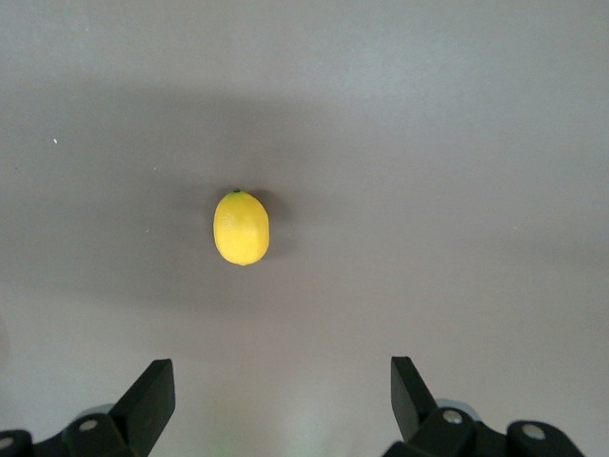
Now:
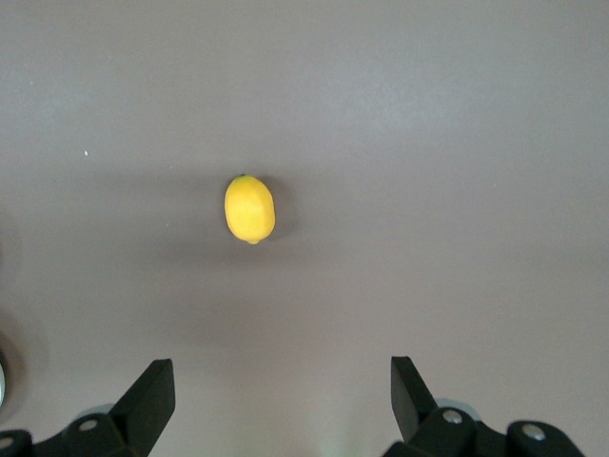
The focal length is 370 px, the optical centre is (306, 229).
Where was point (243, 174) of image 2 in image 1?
[237, 190]
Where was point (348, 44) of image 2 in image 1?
[374, 48]
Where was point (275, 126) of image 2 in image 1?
[278, 135]
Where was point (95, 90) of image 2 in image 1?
[66, 71]
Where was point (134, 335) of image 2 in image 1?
[108, 340]
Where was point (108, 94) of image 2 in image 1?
[83, 78]
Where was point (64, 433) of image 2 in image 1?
on the gripper
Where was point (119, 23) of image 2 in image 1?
out of view
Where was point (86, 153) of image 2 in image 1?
[55, 144]
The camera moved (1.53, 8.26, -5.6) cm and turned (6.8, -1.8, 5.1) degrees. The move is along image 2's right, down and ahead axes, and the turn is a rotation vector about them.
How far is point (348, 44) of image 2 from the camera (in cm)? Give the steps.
Match in image 1: (374, 48)
Lens distortion: small
Corrected for the turn = (374, 48) rotated by (-6.8, 1.8, -5.1) degrees = (369, 93)
Shift in y = 93 - 44 = 49 px
Pixels from centre = 93 - 229 = -136 px
Depth = (focal length * move down - pixels from centre * move ahead) / shift = (370 * 8.26 - (-136) * (-5.6)) / 49 = (3056.2 - 761.6) / 49 = 2294.6 / 49 = 46.8 cm
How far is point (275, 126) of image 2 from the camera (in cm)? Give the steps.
Match in image 1: (278, 135)
Lens distortion: small
Corrected for the turn = (278, 135) rotated by (-6.8, 1.8, -5.1) degrees = (284, 183)
Shift in y = 183 - 126 = 57 px
Pixels from centre = 183 - 229 = -46 px
Depth = (focal length * move down - pixels from centre * move ahead) / shift = (370 * 8.26 - (-46) * (-5.6)) / 57 = (3056.2 - 257.6) / 57 = 2798.6 / 57 = 49.1 cm
